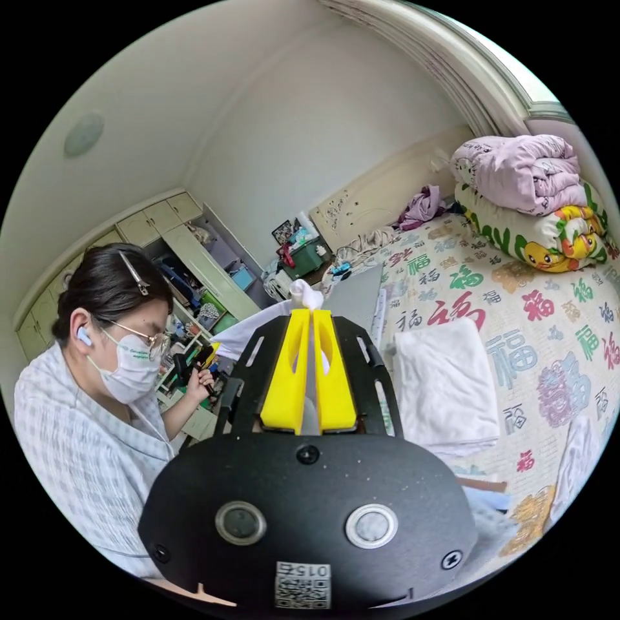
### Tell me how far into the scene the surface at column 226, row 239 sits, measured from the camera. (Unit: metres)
Around 2.964 m.

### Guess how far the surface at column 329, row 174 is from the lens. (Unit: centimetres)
Around 181.3 cm.

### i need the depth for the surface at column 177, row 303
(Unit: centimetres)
Around 223.2 cm.

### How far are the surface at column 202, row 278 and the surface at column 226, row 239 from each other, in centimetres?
Around 91.0 cm.

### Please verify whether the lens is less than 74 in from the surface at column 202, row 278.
No.

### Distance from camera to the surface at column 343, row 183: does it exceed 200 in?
No.

